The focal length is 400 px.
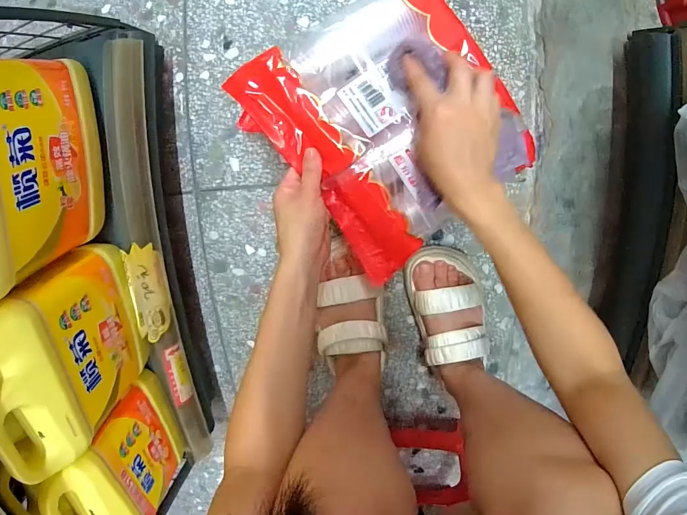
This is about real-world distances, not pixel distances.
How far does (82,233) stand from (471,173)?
1.304 feet

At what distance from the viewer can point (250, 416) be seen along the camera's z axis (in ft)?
1.14

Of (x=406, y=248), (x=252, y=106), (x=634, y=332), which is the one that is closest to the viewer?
(x=252, y=106)

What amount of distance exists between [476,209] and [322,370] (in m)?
0.44

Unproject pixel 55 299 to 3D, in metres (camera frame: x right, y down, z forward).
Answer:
(-0.274, 0.037, 0.309)

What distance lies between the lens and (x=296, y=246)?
0.39 metres

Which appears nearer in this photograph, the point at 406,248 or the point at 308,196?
the point at 308,196

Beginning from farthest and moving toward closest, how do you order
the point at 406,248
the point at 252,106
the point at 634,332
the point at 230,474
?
the point at 634,332
the point at 406,248
the point at 252,106
the point at 230,474

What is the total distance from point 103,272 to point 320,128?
0.28m

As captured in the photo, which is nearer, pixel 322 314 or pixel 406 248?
pixel 406 248

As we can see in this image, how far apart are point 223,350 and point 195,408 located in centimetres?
13.1

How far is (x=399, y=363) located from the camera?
26.12 inches

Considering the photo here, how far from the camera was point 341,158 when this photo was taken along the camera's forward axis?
1.330 ft

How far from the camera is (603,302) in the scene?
575 millimetres

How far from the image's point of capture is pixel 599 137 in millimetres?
500

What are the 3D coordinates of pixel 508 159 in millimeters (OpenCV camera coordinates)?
(176, -107, 398)

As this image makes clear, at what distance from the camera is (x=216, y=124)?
52.7 centimetres

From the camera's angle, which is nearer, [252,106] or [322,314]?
[252,106]

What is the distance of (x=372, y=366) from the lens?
20.89 inches

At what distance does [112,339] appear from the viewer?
1.273 ft

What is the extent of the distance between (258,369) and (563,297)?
286 mm

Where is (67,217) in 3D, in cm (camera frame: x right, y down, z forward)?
(-28.2, -4.2, 33.9)

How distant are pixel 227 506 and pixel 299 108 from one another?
1.260 feet
